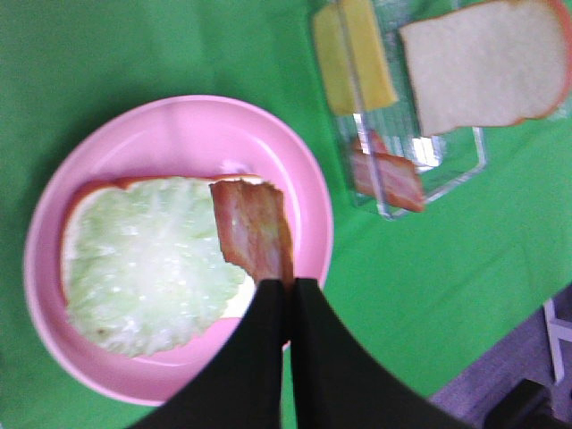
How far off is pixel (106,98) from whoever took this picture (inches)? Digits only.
11.4

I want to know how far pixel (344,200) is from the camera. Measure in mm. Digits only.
397

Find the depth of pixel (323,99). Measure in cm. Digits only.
37.9

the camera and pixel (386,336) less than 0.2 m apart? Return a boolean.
false

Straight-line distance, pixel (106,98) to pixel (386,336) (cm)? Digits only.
32.8

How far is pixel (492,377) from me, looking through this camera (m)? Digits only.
1.854

